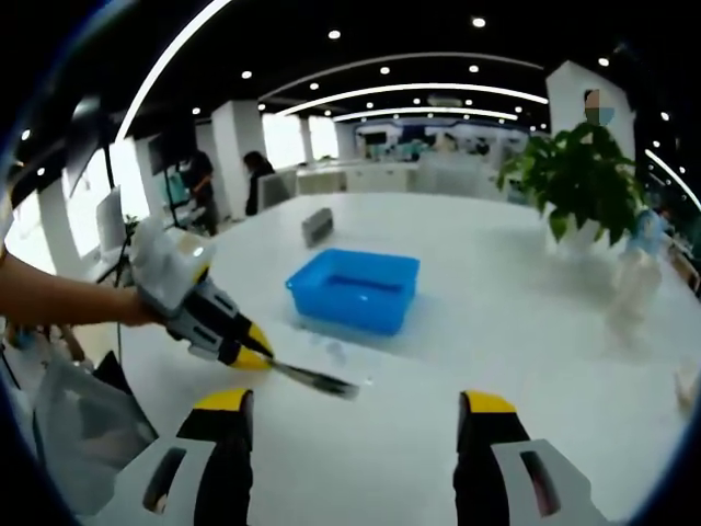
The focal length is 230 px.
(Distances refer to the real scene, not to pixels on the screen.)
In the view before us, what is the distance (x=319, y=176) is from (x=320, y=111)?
9.936 ft

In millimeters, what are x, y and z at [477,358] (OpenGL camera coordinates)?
(144, -92, -233)

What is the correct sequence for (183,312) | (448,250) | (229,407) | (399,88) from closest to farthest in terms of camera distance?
(229,407) < (183,312) < (448,250) < (399,88)

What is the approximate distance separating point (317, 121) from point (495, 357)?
20.943 feet

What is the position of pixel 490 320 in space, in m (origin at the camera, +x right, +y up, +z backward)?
(0.191, -0.056, -0.282)

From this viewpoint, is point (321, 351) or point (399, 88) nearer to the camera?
point (321, 351)

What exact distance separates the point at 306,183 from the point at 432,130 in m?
3.34

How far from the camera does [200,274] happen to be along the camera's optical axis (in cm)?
17.7

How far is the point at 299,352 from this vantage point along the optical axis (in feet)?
0.91

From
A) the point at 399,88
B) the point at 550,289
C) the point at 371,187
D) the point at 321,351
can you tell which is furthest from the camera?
the point at 399,88

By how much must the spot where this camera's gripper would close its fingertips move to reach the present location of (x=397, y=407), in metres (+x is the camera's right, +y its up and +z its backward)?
(0.038, -0.062, -0.075)

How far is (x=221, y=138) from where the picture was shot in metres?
3.18

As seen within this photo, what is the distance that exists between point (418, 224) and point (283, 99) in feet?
16.73

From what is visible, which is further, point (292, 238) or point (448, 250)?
point (292, 238)

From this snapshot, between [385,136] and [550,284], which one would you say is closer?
[550,284]

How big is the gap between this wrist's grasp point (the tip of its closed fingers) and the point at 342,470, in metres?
0.10

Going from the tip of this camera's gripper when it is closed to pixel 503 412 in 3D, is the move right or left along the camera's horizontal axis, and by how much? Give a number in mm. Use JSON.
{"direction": "right", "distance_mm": 58}

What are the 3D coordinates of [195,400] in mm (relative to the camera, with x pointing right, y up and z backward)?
(-195, -148, -209)

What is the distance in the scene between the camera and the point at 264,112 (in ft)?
13.06

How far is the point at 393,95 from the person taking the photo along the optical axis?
4.31m

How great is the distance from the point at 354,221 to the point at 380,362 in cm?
52.4

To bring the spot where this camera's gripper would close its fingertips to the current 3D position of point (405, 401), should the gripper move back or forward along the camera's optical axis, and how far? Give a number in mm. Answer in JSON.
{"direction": "forward", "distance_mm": 79}

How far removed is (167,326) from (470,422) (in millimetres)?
250

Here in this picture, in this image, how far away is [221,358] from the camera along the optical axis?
0.21 metres

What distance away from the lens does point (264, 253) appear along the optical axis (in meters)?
0.57

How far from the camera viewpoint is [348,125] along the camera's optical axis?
4.93m

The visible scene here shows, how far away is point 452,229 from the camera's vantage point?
0.58 metres
